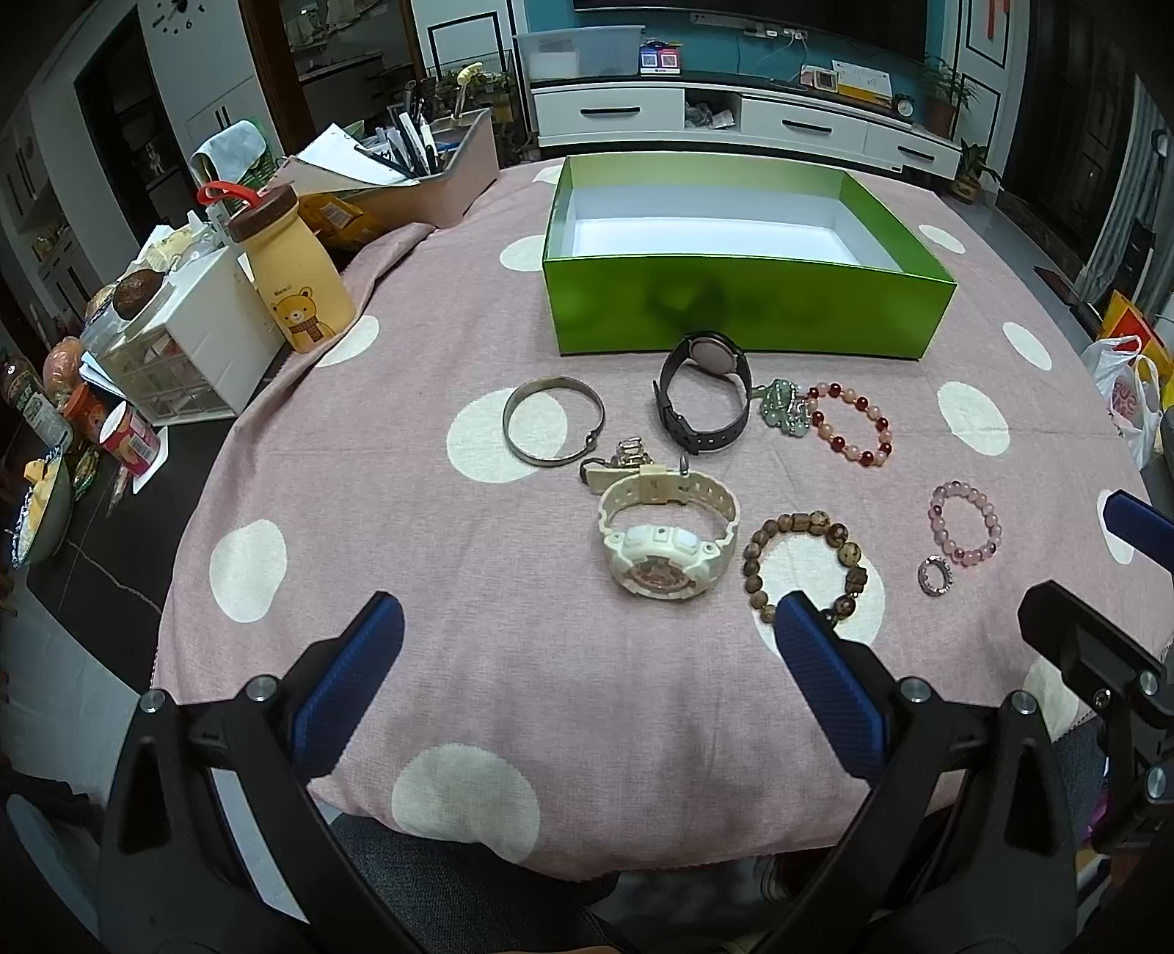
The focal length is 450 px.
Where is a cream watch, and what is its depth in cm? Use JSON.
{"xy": [654, 561], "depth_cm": 17.4}
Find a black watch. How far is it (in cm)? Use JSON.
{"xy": [706, 349], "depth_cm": 25.5}
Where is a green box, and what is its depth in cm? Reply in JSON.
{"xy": [654, 240], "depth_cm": 36.7}
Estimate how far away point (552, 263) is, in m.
0.231
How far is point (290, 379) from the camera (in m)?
0.296
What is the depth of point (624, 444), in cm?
22.6
